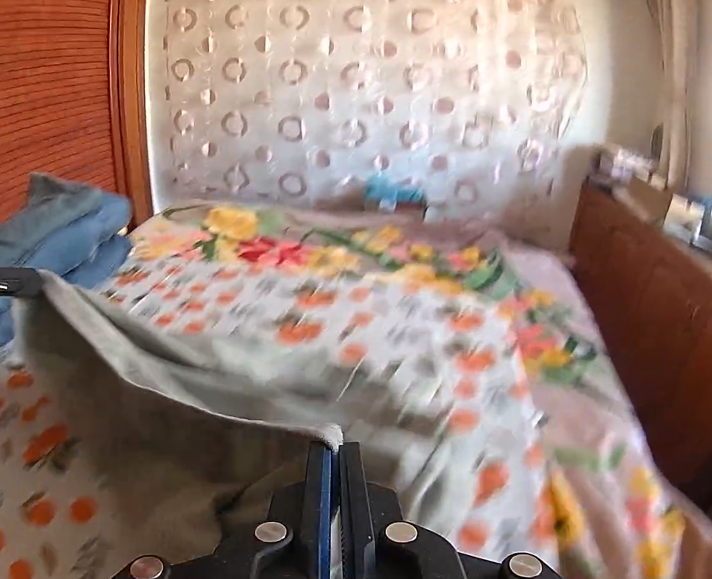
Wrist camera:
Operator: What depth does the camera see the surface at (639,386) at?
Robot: 1226 mm
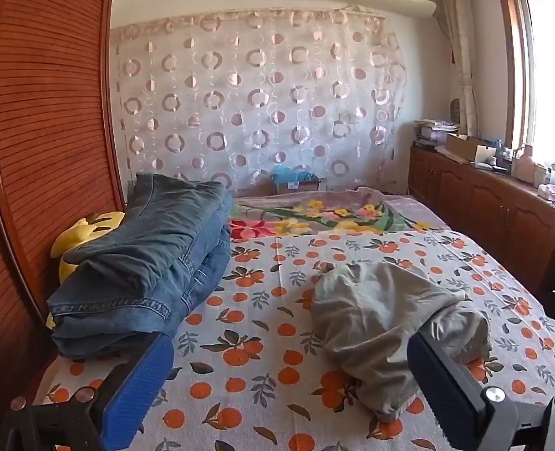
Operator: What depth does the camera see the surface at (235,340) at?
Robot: 289 mm
